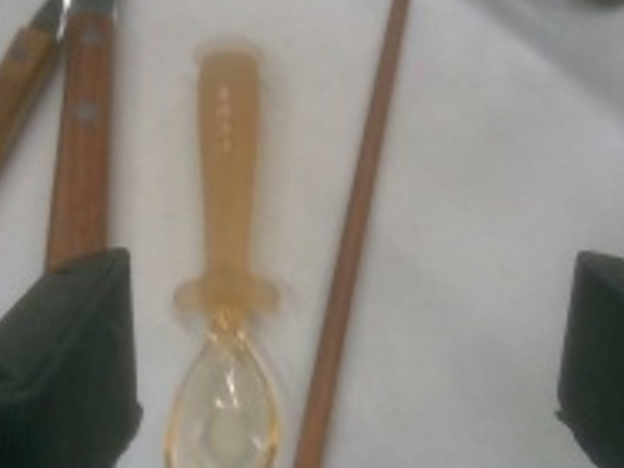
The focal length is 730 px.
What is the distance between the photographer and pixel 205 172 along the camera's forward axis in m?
0.201

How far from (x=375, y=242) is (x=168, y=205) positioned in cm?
6.1

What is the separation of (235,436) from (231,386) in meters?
0.012

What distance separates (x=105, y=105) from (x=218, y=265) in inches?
2.49

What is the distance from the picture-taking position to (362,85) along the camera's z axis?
0.721ft

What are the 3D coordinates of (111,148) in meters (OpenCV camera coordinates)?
(-0.061, -0.026, 0.218)

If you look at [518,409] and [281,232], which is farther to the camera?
[281,232]

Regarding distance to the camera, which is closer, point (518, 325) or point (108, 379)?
point (108, 379)

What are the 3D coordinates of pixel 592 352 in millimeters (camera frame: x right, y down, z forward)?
(36, 15, 93)

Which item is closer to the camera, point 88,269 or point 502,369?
point 88,269

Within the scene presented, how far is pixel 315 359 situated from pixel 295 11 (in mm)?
112

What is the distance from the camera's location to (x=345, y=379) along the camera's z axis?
0.187 meters

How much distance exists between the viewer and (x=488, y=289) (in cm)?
19.2

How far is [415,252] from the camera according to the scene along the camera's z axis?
7.80 inches

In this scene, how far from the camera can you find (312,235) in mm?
202

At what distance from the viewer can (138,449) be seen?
18.3cm

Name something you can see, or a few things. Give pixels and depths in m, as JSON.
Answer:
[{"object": "fork", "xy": [85, 98], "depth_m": 0.211}, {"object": "spoon", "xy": [225, 282], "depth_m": 0.188}]

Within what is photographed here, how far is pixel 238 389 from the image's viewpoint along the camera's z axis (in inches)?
7.27
